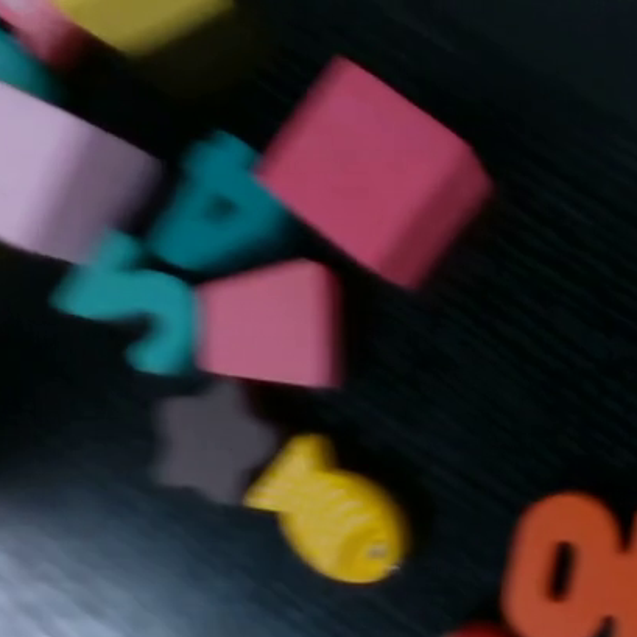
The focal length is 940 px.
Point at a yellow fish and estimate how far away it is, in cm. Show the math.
Position in the image: (329, 511)
Edges: (271, 461), (394, 569)
Size in pixels = sqrt((394 - 271)^2 + (569 - 461)^2) = 164 px
True size: about 4.7 cm
Depth = focal length * true size / size in pixels = 940 * 4.7 / 164 = 26.9 cm
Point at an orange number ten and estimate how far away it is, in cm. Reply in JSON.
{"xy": [595, 578], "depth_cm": 24.9}
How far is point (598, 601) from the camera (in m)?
0.248
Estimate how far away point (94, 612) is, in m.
0.292
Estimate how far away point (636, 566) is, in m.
0.246
